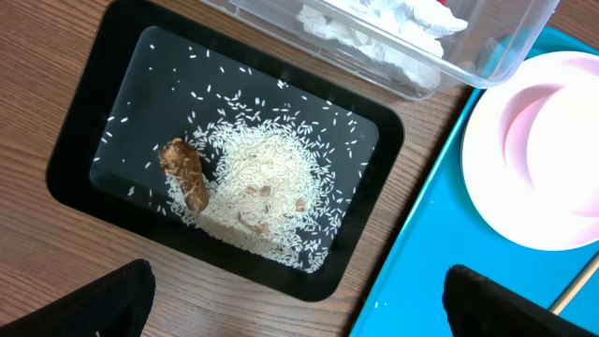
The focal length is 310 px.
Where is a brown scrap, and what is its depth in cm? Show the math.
Position in the image: (188, 173)
Edge pixels: (167, 143), (208, 203)
Size in the image = sqrt((208 - 167)**2 + (203 - 143)**2) = 73 px
True size ~ 6.5 cm
Distance = focal length * true size / size in the image = 310 * 6.5 / 73 = 27.6 cm
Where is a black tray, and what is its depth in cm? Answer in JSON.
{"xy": [85, 140], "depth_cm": 27.6}
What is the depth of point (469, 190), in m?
0.290
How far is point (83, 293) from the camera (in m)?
0.069
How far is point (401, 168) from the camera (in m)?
0.303
